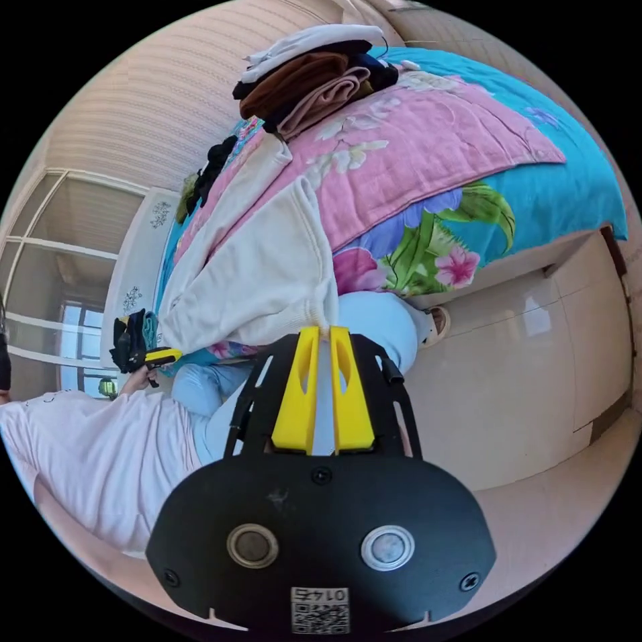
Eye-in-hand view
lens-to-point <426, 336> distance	53cm
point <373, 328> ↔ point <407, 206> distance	14cm
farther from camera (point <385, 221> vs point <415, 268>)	point <415, 268>
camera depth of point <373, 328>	20cm
